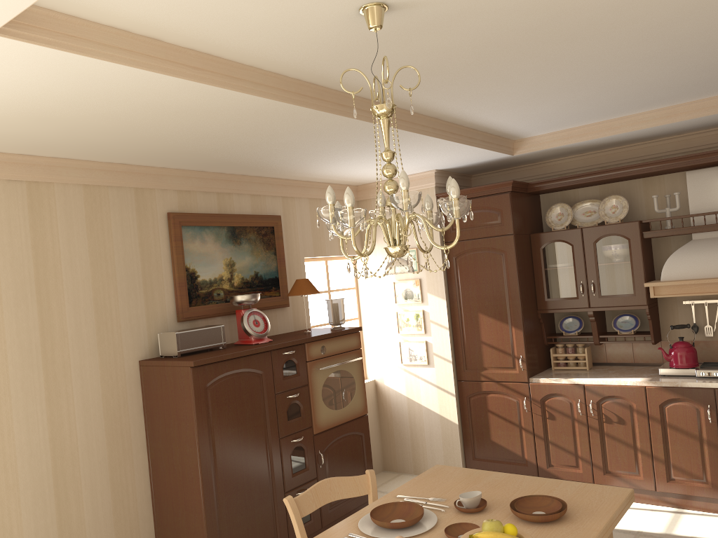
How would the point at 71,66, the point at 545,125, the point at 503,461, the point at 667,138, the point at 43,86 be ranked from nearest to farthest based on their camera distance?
1. the point at 71,66
2. the point at 43,86
3. the point at 545,125
4. the point at 667,138
5. the point at 503,461

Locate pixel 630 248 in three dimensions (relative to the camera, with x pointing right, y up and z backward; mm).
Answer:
(1933, 148, -4435)

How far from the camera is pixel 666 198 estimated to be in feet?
14.7

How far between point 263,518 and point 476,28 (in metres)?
2.91

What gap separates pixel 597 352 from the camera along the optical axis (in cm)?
490

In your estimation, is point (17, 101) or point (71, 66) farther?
point (17, 101)

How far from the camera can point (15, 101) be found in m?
2.35

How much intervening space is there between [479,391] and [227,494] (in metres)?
2.21

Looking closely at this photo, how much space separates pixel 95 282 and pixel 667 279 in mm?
3654

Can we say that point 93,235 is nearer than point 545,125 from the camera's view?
Yes

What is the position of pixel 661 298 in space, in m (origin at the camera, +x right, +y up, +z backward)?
(2.24, -0.22, -4.60)

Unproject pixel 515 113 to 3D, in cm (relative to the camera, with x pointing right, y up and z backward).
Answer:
(94, 94, -373)

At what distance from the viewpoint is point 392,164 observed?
205 centimetres

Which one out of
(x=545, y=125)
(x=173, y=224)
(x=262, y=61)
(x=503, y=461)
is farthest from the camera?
(x=503, y=461)

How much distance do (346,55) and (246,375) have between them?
199cm

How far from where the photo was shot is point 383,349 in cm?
538

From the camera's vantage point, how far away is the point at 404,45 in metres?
2.44

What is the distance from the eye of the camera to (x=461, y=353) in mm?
4954

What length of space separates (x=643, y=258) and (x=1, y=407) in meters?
4.06

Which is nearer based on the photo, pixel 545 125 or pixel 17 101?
pixel 17 101

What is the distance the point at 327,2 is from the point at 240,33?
36 centimetres

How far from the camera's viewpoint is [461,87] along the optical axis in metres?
3.08

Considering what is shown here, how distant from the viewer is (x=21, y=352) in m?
3.12
